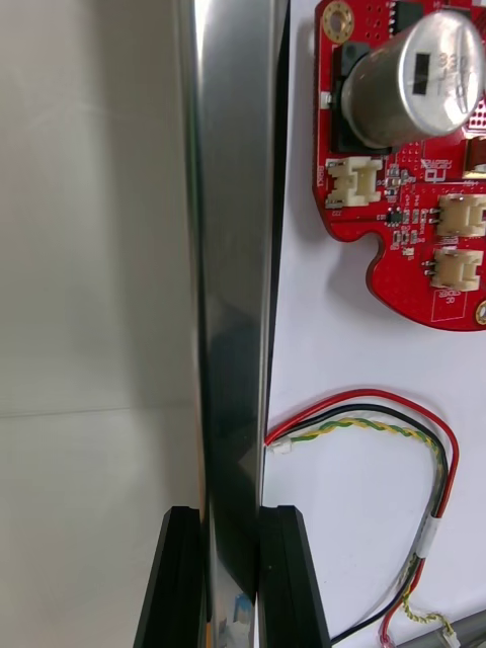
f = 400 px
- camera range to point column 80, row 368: 103 millimeters.
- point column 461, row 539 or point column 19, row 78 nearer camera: Point column 19, row 78.
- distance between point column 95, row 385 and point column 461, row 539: 204 millimeters.
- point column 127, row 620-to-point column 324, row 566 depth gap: 25 millimeters.
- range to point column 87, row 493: 123 millimeters.
